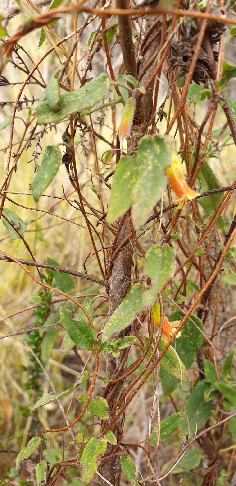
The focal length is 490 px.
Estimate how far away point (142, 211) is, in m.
0.214
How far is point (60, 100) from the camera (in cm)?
24.6
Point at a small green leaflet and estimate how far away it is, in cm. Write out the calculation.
Location: (149, 177)
Edge pixels: (138, 228), (157, 135)
Size in pixels = √((157 - 138)² + (228 - 135)²) = 95 px
Actual size ≈ 4.4 cm
Depth = focal length × actual size / size in pixels = 490 × 4.4 / 95 = 22.7 cm
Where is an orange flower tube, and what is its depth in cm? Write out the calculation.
Location: (179, 182)
Edge pixels: (172, 152), (186, 200)
Size in pixels = √((186 - 172)² + (200 - 152)²) = 50 px
Actual size ≈ 2.6 cm
Depth = focal length × actual size / size in pixels = 490 × 2.6 / 50 = 25.5 cm
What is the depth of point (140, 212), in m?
0.214
